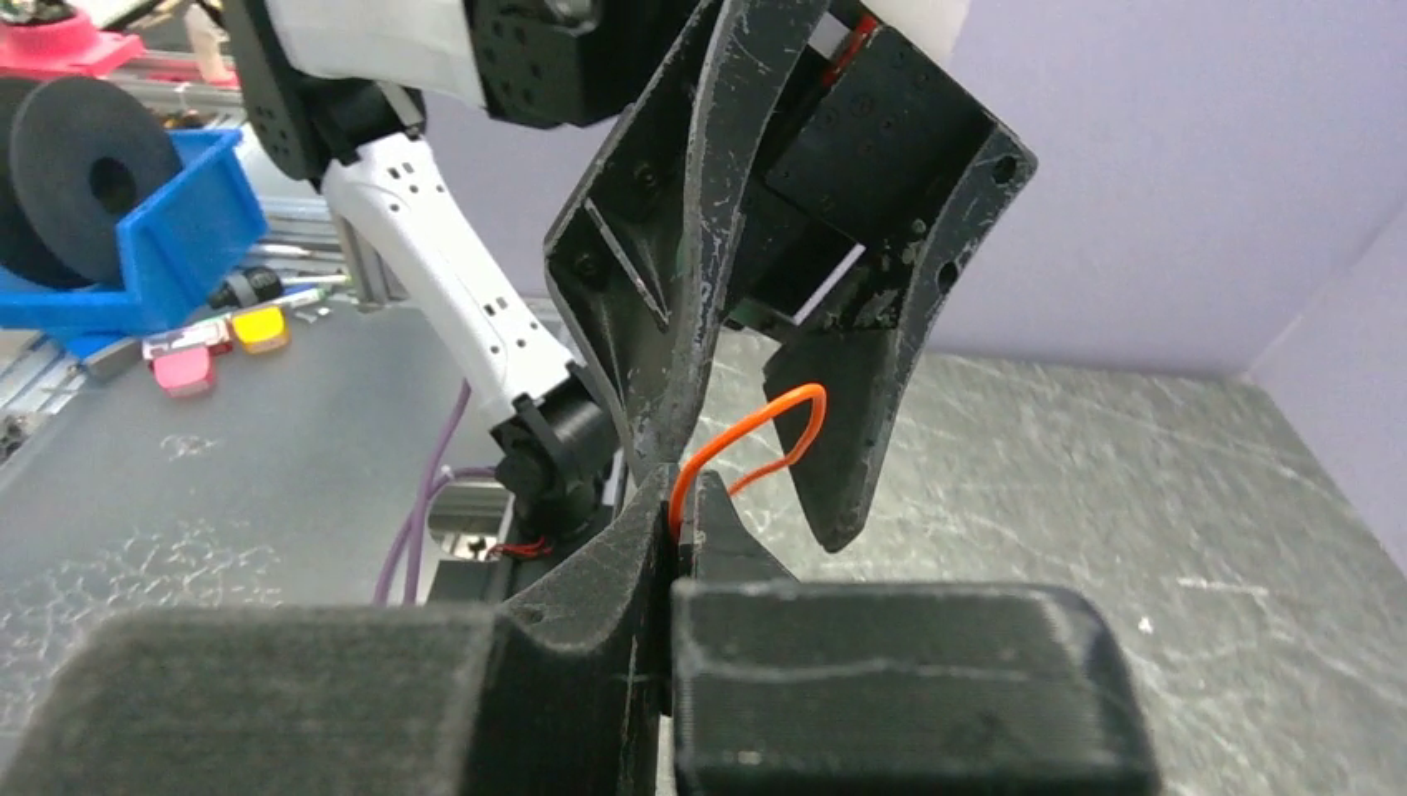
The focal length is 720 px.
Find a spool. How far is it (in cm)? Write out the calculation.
Location: (90, 158)
Opposite edges: (90, 78), (90, 282)
Size in the image = 282 - 78 = 204 px
Real size ≈ 19.3 cm
Depth = focal length · real size / size in the image = 720 · 19.3 / 204 = 68.1 cm
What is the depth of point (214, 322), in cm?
70.2
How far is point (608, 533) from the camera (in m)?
0.104
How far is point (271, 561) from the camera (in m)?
0.543
